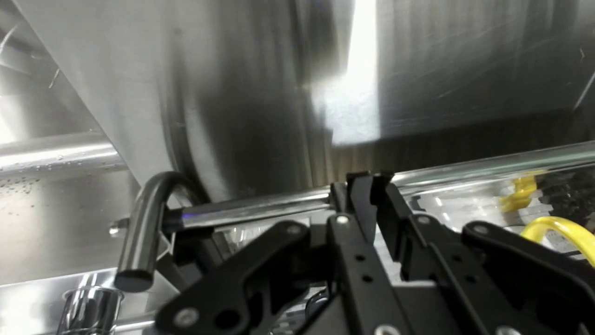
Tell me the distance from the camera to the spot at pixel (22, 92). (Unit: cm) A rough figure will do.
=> 34
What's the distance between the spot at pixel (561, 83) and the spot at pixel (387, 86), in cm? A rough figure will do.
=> 12
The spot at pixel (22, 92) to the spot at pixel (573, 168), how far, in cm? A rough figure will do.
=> 45
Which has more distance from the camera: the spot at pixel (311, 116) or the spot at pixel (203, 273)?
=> spot at pixel (311, 116)
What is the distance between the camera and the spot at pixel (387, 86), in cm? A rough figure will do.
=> 20
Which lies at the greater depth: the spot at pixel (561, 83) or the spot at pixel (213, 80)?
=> spot at pixel (561, 83)
